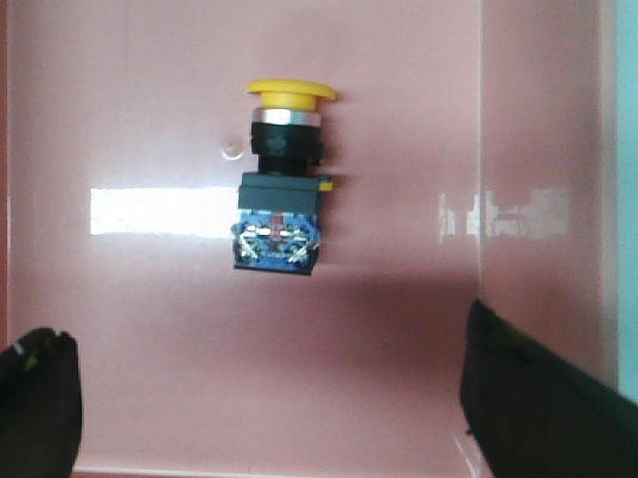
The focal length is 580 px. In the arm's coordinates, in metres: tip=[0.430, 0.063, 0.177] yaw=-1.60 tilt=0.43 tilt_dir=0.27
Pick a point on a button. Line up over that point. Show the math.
Button: pixel (281, 179)
Spot straight below the gripper: (312, 291)
Error right in the image ≈ -0.009 m
Error up in the image ≈ 0.049 m
Image right, in the arm's axes = (cos(yaw), sin(yaw)) = (cos(-1.60), sin(-1.60)) = (-0.029, -1.000)
Image up, in the arm's axes = (-sin(yaw), cos(yaw)) = (1.000, -0.029)
Move = error right · image right + error up · image up = -0.009 · (-0.029, -1.000) + 0.049 · (1.000, -0.029) = (0.049, 0.008) m
New position = tip + move = (0.430, 0.063) + (0.049, 0.008) = (0.479, 0.071) m
Distance to move = √(0.049² + 0.008²) = 0.050 m
Lined up to begin with (within 0.02 m)? 0.050 ≥ 0.02, so no
